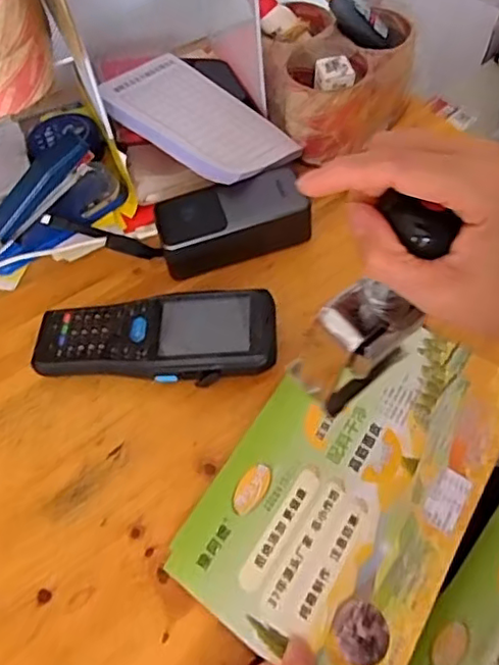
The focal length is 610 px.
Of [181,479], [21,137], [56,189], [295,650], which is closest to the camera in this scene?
[295,650]

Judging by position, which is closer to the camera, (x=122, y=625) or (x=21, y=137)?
(x=122, y=625)

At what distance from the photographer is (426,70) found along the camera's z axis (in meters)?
1.132

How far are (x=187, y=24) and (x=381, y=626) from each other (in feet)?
2.131

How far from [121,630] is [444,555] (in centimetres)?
19.4

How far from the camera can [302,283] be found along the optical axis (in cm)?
51.6

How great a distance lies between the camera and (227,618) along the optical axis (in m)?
0.411

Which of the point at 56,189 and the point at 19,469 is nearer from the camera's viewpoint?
the point at 19,469

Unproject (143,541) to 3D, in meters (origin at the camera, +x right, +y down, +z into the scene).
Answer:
(-0.066, 0.120, 0.444)

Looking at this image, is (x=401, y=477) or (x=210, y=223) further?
(x=210, y=223)

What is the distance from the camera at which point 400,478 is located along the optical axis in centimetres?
43.7

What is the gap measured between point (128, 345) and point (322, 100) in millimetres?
260

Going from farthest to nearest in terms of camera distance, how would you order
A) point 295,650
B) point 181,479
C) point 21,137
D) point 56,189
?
point 21,137 > point 56,189 > point 181,479 > point 295,650

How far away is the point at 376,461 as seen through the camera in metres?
0.443

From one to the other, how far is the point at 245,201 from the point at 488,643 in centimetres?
34.6

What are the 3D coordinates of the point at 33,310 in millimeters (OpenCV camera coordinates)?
(-180, -27, 530)

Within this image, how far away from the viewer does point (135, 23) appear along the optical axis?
72.0 cm

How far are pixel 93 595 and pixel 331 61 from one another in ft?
1.388

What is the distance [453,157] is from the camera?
232 millimetres

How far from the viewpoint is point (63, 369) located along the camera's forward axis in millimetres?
481

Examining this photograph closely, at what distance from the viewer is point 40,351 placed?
1.583 feet

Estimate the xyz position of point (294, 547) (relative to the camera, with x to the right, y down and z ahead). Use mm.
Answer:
(28, 119, 424)

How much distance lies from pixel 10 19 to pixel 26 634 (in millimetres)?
373
